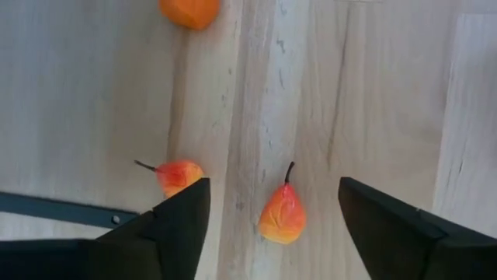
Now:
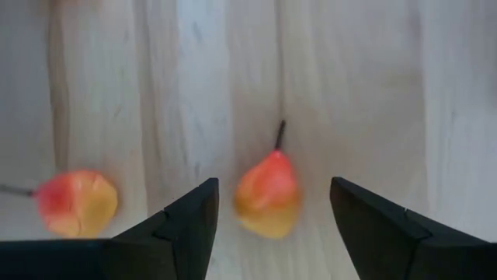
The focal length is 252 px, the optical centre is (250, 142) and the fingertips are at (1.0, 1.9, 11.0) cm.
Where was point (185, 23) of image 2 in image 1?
[274, 70]
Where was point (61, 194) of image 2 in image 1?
[180, 175]
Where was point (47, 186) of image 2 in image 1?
[169, 167]
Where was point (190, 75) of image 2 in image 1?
[270, 107]
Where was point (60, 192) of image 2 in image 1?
[179, 173]
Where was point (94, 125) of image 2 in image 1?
[197, 130]
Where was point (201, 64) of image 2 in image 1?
[279, 100]
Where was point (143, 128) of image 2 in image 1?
[231, 138]
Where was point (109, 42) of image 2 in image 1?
[217, 74]
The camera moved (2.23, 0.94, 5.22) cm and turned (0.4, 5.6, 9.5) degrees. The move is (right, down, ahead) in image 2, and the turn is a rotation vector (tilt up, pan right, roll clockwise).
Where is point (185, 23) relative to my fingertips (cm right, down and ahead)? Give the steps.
In image 1: (274, 70)
Lens distortion: small
With the camera's turn undone = (274, 70) rotated by (-0.4, -5.6, -9.5) degrees = (237, 71)
Disparity in x = 237 - 185 = 52 px
Pixels from centre = 237 - 250 = -13 px
Depth = (focal length · move right - pixels from centre · move ahead) / disparity = (252 · 2.23 - (-13) · 5.22) / 52 = (561.96 - (-67.86)) / 52 = 629.82 / 52 = 12.1 cm
Right of the camera = (x - centre x) · depth / focal length = (185 - 250) · 12.1 / 252 = -3.1 cm
Down from the camera = (y - centre y) · depth / focal length = (23 - 142) · 12.1 / 252 = -5.7 cm
Offset = (right, down, depth) - fingertips = (-3.1, -5.7, 12.1) - (1.0, 1.9, 11.0) = (-4.1, -7.6, 1.1) cm
Between the fingers? no
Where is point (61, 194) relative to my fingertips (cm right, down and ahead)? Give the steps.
In image 1: (180, 175)
Lens distortion: small
With the camera's turn undone = (180, 175) rotated by (-0.4, -5.6, -9.5) degrees = (160, 191)
Disparity in x = 160 - 61 = 99 px
Pixels from centre = 160 - 250 = -90 px
Depth = (focal length · move right - pixels from centre · move ahead) / disparity = (252 · 2.23 - (-90) · 5.22) / 99 = (561.96 - (-469.8)) / 99 = 1031.76 / 99 = 10.4 cm
Right of the camera = (x - centre x) · depth / focal length = (61 - 250) · 10.4 / 252 = -7.8 cm
Down from the camera = (y - centre y) · depth / focal length = (194 - 142) · 10.4 / 252 = 2.1 cm
Offset = (right, down, depth) - fingertips = (-7.8, 2.1, 10.4) - (1.0, 1.9, 11.0) = (-8.8, 0.2, -0.6) cm
Between the fingers? no
